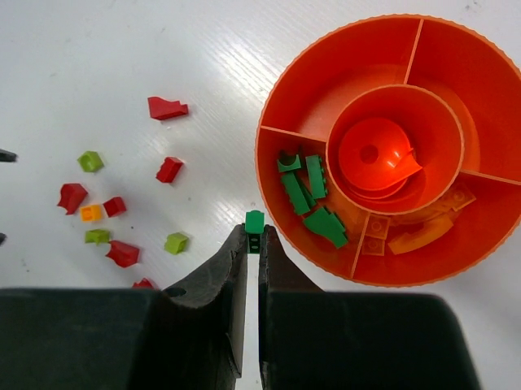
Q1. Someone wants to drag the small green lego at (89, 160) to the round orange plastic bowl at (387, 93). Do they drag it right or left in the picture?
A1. right

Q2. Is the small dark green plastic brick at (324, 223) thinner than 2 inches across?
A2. yes

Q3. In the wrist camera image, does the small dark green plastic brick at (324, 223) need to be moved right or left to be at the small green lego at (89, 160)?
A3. left

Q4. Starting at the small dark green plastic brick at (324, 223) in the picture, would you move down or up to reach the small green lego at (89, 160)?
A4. up

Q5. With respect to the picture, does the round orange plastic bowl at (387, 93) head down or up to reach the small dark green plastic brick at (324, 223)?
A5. down

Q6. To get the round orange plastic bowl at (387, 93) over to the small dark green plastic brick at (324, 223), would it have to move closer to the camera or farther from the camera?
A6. farther

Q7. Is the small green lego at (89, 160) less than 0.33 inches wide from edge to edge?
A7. no

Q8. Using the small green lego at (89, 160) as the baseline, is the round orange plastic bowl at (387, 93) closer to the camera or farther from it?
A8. closer

